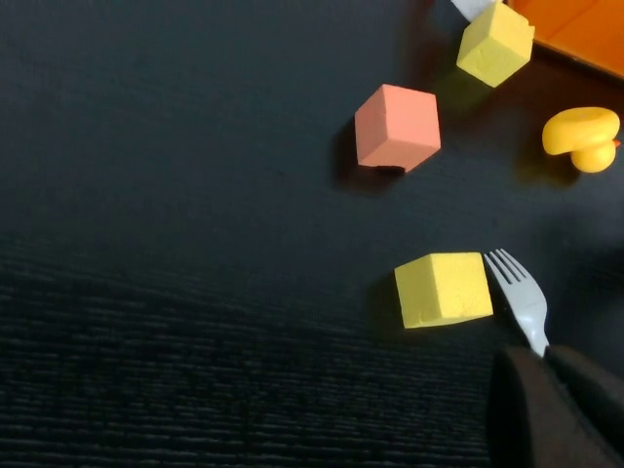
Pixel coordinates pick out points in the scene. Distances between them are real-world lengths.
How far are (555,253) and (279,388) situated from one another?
0.23 m

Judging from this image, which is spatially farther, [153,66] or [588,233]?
[588,233]

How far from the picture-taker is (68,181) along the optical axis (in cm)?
29.1

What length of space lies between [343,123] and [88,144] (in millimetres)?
153

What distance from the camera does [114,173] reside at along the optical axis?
11.87 inches

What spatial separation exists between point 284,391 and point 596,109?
1.000 feet

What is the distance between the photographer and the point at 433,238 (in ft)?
1.22

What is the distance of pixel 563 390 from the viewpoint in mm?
92

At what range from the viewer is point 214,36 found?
35.2cm

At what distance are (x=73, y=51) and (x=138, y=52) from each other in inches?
1.33

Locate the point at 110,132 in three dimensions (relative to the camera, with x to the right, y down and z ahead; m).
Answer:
(-0.103, -0.057, 0.307)

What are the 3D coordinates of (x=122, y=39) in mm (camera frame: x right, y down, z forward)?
(-102, -112, 326)

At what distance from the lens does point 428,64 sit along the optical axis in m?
0.42

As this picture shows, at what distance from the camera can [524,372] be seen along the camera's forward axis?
98 millimetres

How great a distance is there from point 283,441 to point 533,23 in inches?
14.22

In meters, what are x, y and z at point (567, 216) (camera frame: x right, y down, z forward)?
(0.187, -0.019, 0.428)

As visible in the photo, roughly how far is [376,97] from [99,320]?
198mm

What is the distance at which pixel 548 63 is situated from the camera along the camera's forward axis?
18.62 inches

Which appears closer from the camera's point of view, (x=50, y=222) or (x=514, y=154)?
(x=50, y=222)

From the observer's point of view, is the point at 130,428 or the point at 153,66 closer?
the point at 130,428

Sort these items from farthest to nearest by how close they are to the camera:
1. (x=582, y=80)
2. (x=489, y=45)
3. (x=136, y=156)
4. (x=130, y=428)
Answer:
(x=582, y=80), (x=489, y=45), (x=136, y=156), (x=130, y=428)

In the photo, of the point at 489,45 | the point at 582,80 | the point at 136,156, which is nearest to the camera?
the point at 136,156

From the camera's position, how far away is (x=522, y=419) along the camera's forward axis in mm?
89
